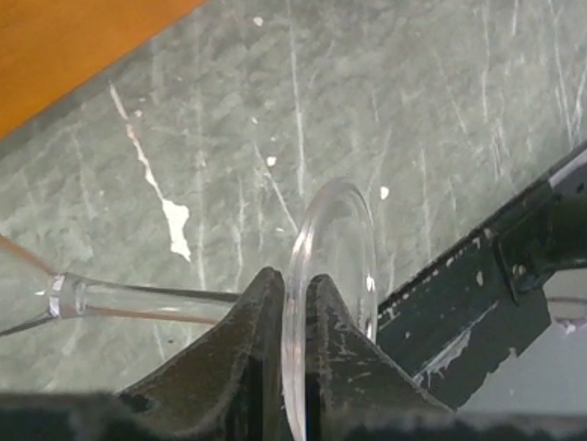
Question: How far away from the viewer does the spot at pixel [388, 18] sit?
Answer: Depth: 0.513 m.

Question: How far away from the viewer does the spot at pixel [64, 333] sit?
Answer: Depth: 0.353 m.

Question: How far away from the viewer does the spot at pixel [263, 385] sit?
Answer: Depth: 0.084 m.

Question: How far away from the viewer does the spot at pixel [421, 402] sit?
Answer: Depth: 0.077 m.

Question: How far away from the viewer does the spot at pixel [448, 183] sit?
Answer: Depth: 0.548 m.

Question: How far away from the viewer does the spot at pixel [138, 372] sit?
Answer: Depth: 0.377 m.

